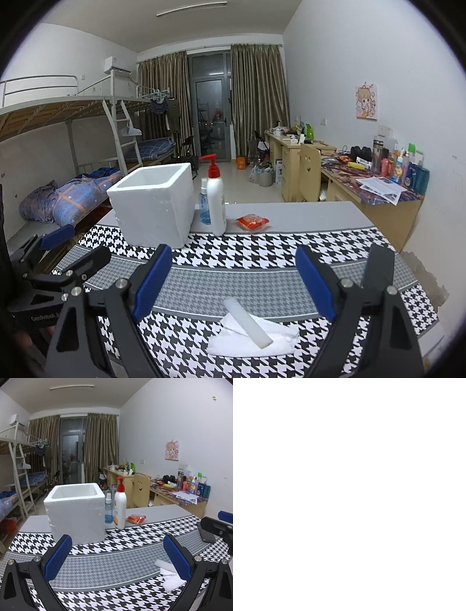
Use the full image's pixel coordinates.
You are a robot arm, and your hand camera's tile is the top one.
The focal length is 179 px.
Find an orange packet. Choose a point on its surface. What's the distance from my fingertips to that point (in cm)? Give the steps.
Where the fingertips would meet: pixel (234, 247), depth ≈ 12.9 cm
Orange packet: pixel (252, 222), depth ≈ 44.6 cm
Ahead = object depth − fingertip depth = 44.6 − 12.9 = 31.7 cm
Right of the fingertips ≈ 4.7 cm
Down from the fingertips ≈ 2.6 cm
Distance = √(ahead² + right² + down²) = √(31.7² + 4.7² + 2.6²) = 32.2 cm
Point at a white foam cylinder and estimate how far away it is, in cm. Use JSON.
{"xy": [247, 322], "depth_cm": 21.7}
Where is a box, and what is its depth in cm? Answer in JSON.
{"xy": [154, 203], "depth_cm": 34.2}
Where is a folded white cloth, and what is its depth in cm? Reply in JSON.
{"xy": [280, 340], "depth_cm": 18.4}
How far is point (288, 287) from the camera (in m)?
0.28
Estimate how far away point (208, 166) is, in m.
3.79
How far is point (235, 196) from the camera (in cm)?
237.4
